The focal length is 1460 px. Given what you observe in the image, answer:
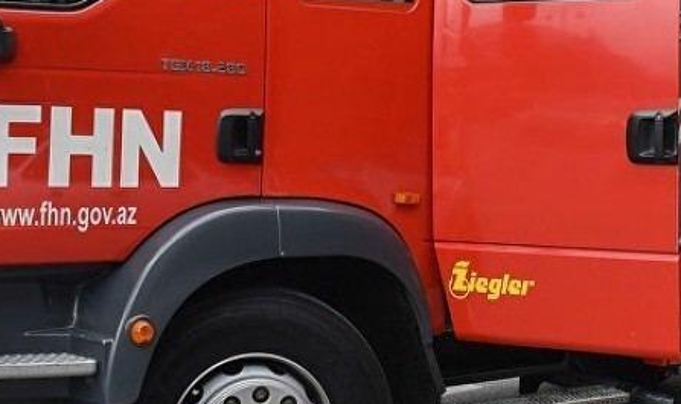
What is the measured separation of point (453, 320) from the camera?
219 inches

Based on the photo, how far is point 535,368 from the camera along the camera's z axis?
600 centimetres

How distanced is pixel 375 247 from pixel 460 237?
45cm

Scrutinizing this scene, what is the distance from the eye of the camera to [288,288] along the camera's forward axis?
5122mm

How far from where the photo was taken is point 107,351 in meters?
4.60

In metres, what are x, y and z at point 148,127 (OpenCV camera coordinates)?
(-0.63, -0.24, 4.80)

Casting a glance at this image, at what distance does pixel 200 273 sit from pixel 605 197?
154cm

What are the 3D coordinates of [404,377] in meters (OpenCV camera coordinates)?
(0.24, 0.64, 5.41)

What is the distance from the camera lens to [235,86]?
499 centimetres

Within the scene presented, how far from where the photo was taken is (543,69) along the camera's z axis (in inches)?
212

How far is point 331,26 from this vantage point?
17.2 ft

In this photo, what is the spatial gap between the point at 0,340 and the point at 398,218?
1.54m

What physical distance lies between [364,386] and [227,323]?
58 cm

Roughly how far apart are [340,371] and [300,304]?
0.27m

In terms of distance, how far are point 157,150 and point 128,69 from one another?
0.28 metres

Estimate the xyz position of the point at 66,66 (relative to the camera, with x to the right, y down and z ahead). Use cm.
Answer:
(-86, -43, 462)

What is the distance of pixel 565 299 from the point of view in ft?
17.6

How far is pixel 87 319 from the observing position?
4.76 m
